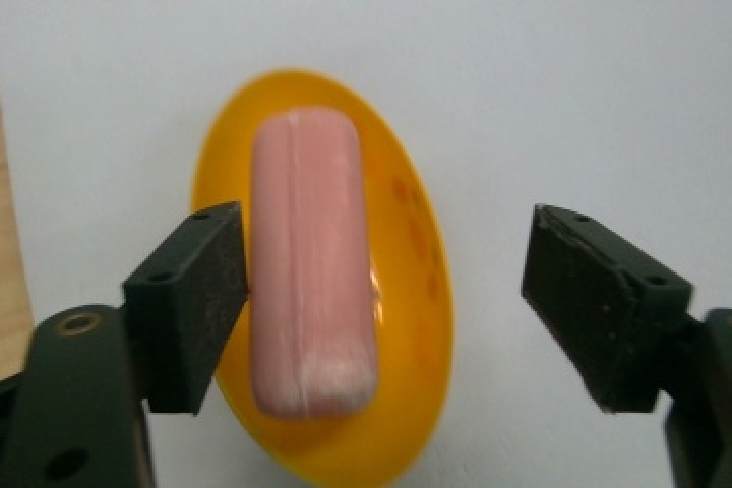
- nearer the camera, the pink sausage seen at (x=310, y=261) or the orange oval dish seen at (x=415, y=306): pink sausage
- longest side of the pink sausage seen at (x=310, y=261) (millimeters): 76
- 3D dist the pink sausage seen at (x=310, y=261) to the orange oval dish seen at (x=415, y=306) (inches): 2.0
